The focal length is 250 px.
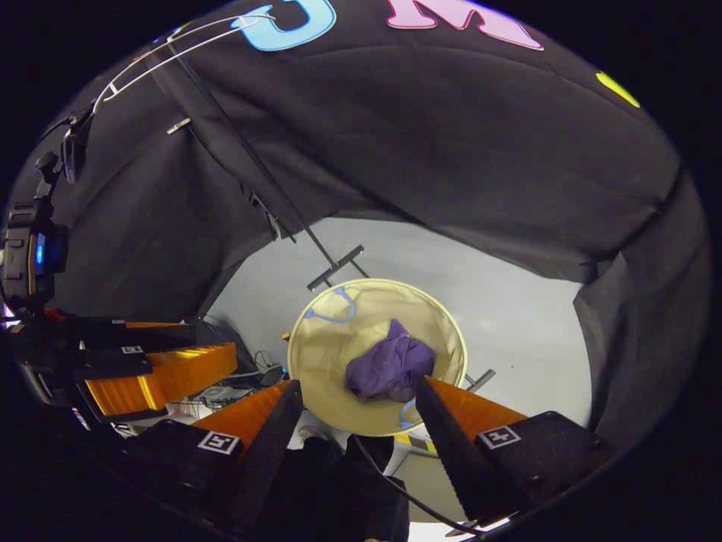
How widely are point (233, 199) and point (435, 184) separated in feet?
2.850

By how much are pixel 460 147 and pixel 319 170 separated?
1.737 ft

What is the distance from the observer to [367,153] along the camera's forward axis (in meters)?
0.677

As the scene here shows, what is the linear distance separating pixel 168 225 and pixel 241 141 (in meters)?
0.687

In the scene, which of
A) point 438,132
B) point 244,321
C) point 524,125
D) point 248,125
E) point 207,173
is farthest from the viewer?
point 244,321

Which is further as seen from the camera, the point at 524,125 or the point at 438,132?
the point at 438,132

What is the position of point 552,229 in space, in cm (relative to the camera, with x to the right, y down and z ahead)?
(66.0, -16.5, 62.6)

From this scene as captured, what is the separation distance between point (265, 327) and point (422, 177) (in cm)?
93.3

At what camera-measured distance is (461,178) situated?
0.643 metres

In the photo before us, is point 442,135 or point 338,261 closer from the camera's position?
point 442,135

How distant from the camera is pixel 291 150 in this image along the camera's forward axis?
77.4cm

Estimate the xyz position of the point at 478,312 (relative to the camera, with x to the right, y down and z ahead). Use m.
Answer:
(0.404, 0.157, 0.748)

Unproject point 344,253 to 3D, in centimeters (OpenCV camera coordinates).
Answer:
(-7.2, -8.5, 102.3)

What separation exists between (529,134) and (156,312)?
5.871 ft

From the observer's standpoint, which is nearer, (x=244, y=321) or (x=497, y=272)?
(x=497, y=272)

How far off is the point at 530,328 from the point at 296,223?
1.088m

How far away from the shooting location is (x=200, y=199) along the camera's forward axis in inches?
33.21

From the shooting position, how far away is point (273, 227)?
115.2 cm

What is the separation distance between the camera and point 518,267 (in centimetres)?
78.1

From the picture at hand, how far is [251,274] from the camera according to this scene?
1154mm

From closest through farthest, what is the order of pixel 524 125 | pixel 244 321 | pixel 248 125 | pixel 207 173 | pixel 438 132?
pixel 524 125
pixel 438 132
pixel 248 125
pixel 207 173
pixel 244 321

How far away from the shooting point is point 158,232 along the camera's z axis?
783 mm

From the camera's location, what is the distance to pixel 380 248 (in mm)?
982
